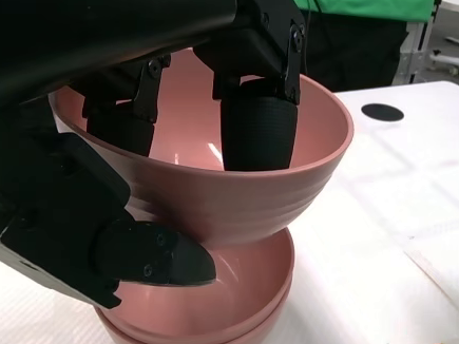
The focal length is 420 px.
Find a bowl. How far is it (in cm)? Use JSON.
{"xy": [167, 317], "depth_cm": 25.9}
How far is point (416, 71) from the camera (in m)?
1.08
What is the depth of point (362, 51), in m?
0.99
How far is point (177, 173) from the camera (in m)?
0.11
